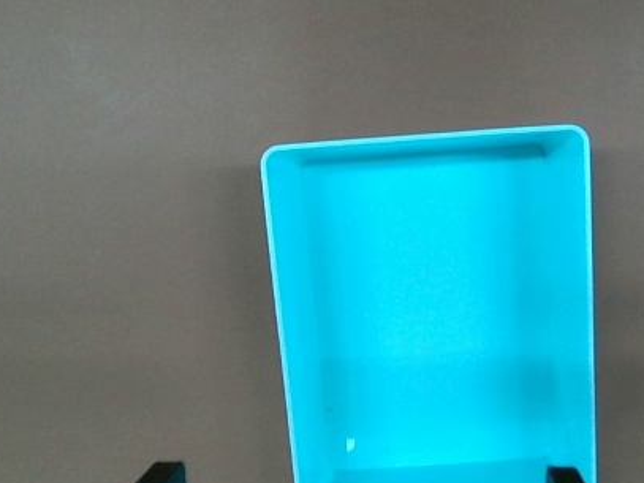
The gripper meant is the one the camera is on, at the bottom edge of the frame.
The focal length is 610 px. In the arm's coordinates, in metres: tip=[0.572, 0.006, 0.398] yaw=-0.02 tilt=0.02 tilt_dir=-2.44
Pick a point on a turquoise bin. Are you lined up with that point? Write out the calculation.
Turquoise bin: at (431, 254)
Where the gripper would land: (401, 266)
Offset right in the image ≈ 0.027 m
Offset up in the image ≈ 0.011 m
Image right, in the arm's axes = (cos(yaw), sin(yaw)) = (cos(-0.02), sin(-0.02)) = (1.000, -0.020)
Image up, in the arm's axes = (-sin(yaw), cos(yaw)) = (0.020, 1.000)
Move = offset right · image right + offset up · image up = 0.027 · (1.000, -0.020) + 0.011 · (0.020, 1.000) = (0.027, 0.010) m
Target = tip + move = (0.572, 0.006) + (0.027, 0.010) = (0.599, 0.016) m
Distance to move = √(0.027² + 0.010²) = 0.029 m
Lined up (within 0.02 m)? 0.029 ≥ 0.02, so no
